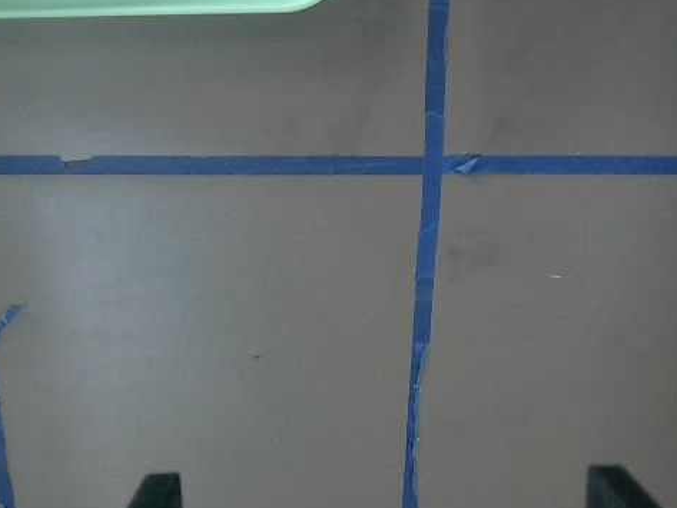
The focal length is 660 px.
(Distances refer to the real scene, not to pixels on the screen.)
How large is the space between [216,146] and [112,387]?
0.15 m

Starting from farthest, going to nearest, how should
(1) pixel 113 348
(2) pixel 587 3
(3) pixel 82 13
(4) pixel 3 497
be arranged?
(4) pixel 3 497 → (1) pixel 113 348 → (2) pixel 587 3 → (3) pixel 82 13

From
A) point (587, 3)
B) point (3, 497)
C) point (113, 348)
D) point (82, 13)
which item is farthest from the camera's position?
point (3, 497)

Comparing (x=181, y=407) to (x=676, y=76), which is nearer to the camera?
(x=676, y=76)

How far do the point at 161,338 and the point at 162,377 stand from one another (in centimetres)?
2.4

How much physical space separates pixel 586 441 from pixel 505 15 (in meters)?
0.25

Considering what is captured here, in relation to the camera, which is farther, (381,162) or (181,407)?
(181,407)

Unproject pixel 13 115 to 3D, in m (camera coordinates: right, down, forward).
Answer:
(-0.160, -0.068, 0.323)

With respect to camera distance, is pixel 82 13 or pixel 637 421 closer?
pixel 82 13

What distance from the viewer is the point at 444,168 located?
34.3 centimetres

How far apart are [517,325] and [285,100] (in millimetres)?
177

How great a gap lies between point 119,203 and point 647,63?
10.84 inches

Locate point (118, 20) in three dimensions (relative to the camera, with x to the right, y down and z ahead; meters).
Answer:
(-0.104, -0.111, 0.312)

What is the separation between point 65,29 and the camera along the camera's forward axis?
12.28 inches

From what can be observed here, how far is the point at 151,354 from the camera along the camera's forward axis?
1.209 ft

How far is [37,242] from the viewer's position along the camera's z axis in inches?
13.58

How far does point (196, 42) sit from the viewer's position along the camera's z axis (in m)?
0.32

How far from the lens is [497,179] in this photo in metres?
0.35

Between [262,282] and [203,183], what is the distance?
6.1 centimetres

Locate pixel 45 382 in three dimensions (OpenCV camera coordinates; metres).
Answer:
(-0.164, 0.072, 0.371)

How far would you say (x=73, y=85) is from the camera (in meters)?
0.32

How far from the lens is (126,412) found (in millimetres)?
379

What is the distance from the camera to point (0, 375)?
0.37m
